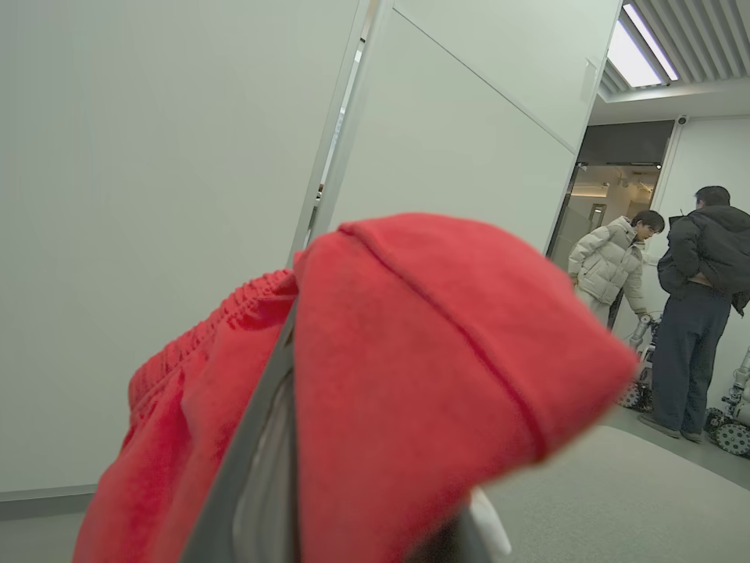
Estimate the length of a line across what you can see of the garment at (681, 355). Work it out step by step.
Physical span ≈ 37.2 cm
Edge pixels: (655, 349), (713, 363)
Span in the image = √((713 − 655)² + (363 − 349)²) = 60 px
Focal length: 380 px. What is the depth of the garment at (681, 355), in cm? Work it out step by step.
Distance from the camera = focal length × physical span / span in the image = 380 × 37.2 / 60 = 235.6 cm
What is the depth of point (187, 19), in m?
0.660
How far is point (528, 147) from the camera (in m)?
1.273
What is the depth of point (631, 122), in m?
3.955
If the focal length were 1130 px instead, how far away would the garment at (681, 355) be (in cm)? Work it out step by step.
Distance from the camera = focal length × physical span / span in the image = 1130 × 37.2 / 60 = 700.6 cm
